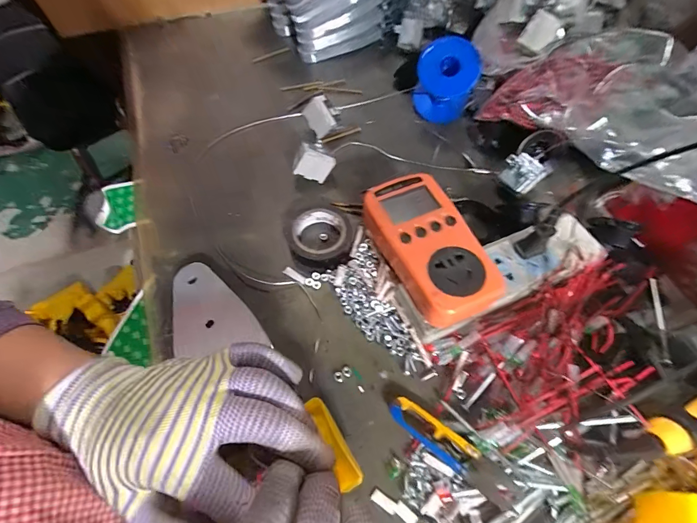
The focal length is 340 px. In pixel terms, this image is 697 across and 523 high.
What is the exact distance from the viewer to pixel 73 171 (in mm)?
1278

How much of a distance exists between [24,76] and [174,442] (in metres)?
0.889

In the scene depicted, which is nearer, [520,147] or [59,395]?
[59,395]

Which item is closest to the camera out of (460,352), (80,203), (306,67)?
(460,352)

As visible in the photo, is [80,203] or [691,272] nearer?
[691,272]

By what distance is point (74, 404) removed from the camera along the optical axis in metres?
0.215

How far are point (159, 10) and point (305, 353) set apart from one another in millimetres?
608

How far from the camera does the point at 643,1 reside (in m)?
0.362

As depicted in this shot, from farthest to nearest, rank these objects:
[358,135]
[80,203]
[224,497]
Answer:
[80,203], [358,135], [224,497]

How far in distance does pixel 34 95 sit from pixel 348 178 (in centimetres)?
79.3

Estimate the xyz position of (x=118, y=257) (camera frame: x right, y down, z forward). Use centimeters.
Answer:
(-79.2, -1.3, 117.6)

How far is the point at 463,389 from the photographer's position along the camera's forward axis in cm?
27.5

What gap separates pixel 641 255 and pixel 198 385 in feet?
1.340

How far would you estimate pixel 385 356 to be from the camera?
289 mm

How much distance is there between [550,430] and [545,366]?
0.044 m

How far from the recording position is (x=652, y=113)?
1.106ft

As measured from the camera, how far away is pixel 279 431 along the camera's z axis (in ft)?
0.624

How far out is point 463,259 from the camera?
0.850 ft

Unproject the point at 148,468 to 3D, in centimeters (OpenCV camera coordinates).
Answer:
(-10.5, 10.8, 17.9)

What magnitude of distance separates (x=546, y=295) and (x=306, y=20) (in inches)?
17.44

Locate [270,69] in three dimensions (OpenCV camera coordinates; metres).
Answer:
(-0.110, -0.271, 0.482)

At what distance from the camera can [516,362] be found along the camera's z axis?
266mm

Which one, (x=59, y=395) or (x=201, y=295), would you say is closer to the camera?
(x=59, y=395)
